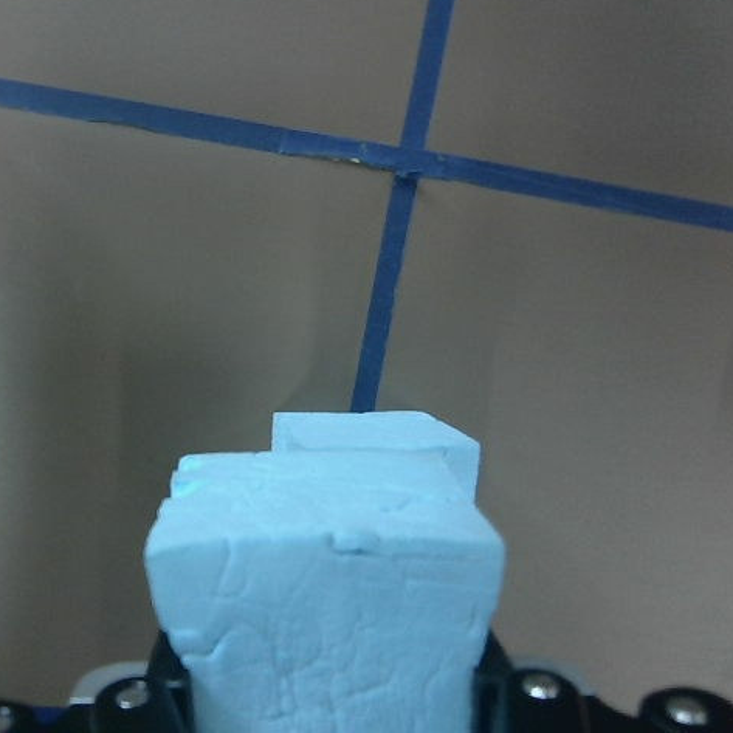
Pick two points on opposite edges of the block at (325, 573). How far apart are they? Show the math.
Real size ~ 6.0 cm
Opposite edges: (147, 573), (501, 573)
Size in pixels = 501 - 147 = 354 px
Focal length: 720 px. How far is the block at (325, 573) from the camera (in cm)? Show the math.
Depth = focal length * real size / size in pixels = 720 * 6.0 / 354 = 12.2 cm
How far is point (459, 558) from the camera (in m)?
0.121
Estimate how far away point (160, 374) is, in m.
0.277
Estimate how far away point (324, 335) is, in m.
0.282
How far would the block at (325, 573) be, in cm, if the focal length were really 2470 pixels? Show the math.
Depth = focal length * real size / size in pixels = 2470 * 6.0 / 354 = 41.9 cm
